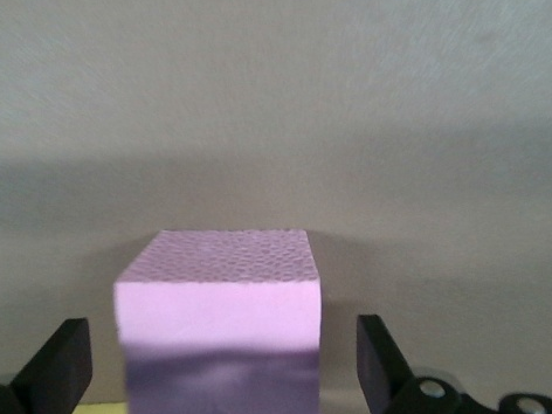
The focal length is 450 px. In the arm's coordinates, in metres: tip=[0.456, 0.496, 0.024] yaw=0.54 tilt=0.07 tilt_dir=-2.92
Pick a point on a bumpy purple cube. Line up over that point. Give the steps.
Bumpy purple cube: at (218, 331)
Where the gripper would land: (225, 322)
Offset right in the image ~ 0.003 m
Offset up in the image ~ 0.015 m
Image right, in the arm's axes = (cos(yaw), sin(yaw)) = (cos(0.54), sin(0.54)) = (0.858, 0.514)
Image up, in the arm's axes = (-sin(yaw), cos(yaw)) = (-0.514, 0.858)
Move = offset right * image right + offset up * image up = 0.003 * (0.858, 0.514) + 0.015 * (-0.514, 0.858) = (-0.005, 0.014) m
Goal = tip + move = (0.456, 0.496) + (-0.005, 0.014) = (0.451, 0.510) m
Length of the move = sqrt((-0.005)**2 + 0.014**2) = 0.015 m
Already lined up (within 0.02 m)? 0.015 < 0.02, so yes
